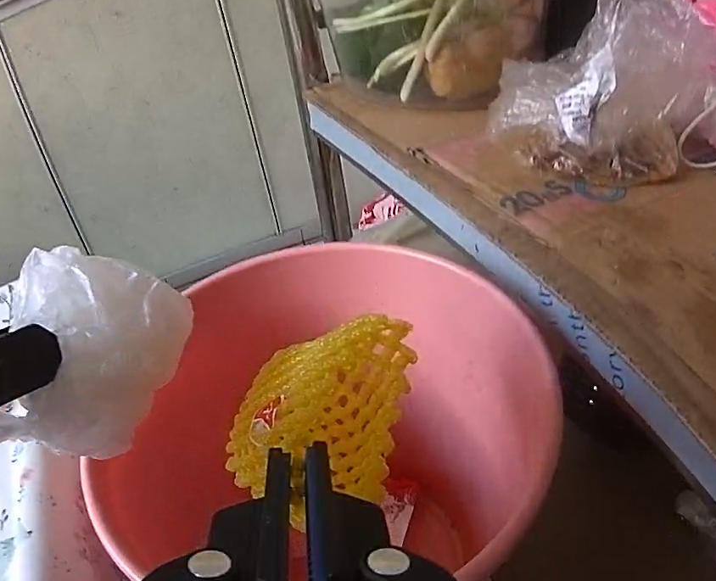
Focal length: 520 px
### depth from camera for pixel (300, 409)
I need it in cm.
Its depth is about 12.9 centimetres.

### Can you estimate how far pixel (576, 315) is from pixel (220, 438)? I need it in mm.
It's about 228 millimetres.

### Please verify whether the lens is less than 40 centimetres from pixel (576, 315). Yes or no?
Yes

